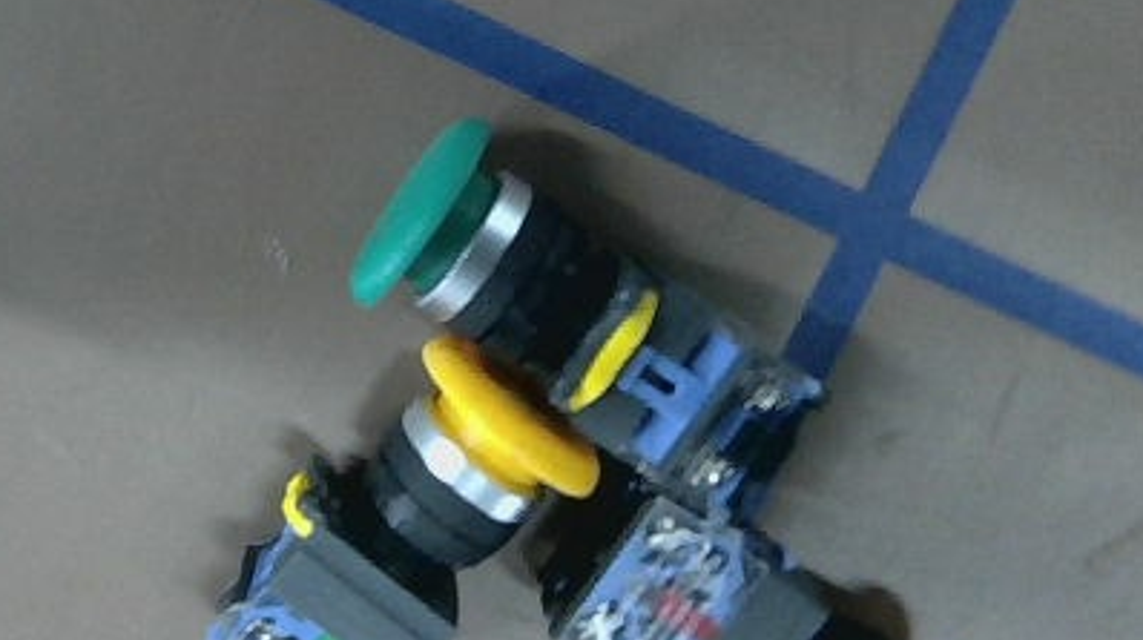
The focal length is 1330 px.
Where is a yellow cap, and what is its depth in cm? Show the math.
Pixel: (509, 434)
Edge pixels: (426, 363), (578, 494)
Apparent size = sqrt((578 - 426)**2 + (494 - 363)**2) = 201 px
Actual size ~ 3.4 cm
Depth = focal length * actual size / apparent size = 1330 * 3.4 / 201 = 22.5 cm
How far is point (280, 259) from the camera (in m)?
0.25
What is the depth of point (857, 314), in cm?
25.7
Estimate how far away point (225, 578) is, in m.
0.26
